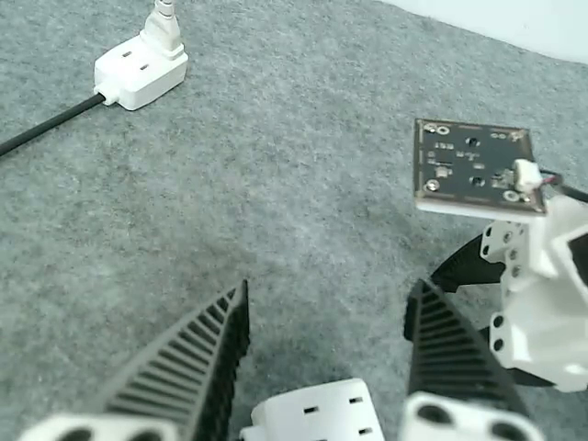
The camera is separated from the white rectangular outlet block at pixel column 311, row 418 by 6.3 in.
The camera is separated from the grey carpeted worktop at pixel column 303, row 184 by 10.1 in.
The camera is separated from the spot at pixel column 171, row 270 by 7.6 in.
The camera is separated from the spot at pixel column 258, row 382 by 7.1 in.
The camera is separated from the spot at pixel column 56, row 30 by 9.7 in.
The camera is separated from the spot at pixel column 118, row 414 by 2.9 in.
